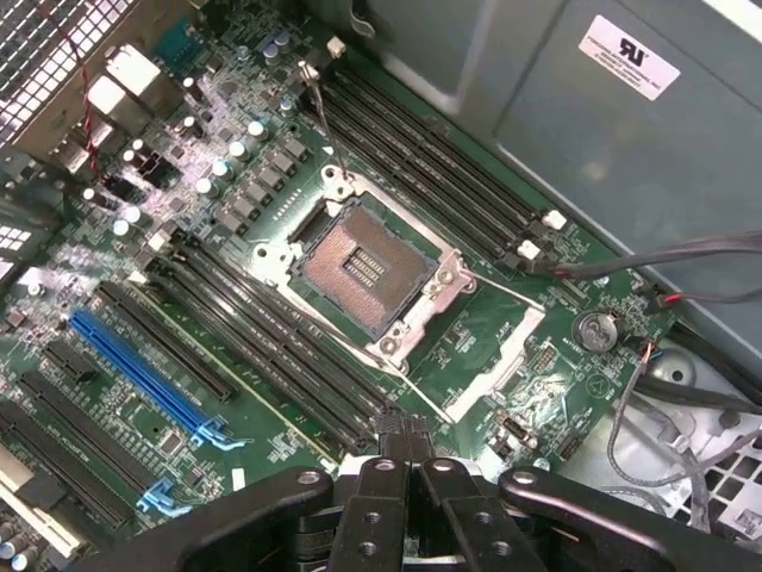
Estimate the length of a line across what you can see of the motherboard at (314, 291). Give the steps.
Real span ≈ 27.7 cm
Opposite edges: (123, 537), (448, 121)
Span in pixels = √((448 - 123)² + (537 - 121)²) = 528 px
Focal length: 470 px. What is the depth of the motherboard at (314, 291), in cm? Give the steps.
Distance from the camera = focal length · real span / span in pixels = 470 · 27.7 / 528 = 24.7 cm
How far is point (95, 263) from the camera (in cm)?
25.2
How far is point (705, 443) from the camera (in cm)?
25.9
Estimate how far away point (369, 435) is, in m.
0.236
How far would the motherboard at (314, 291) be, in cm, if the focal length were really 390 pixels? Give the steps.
Distance from the camera = focal length · real span / span in pixels = 390 · 27.7 / 528 = 20.5 cm
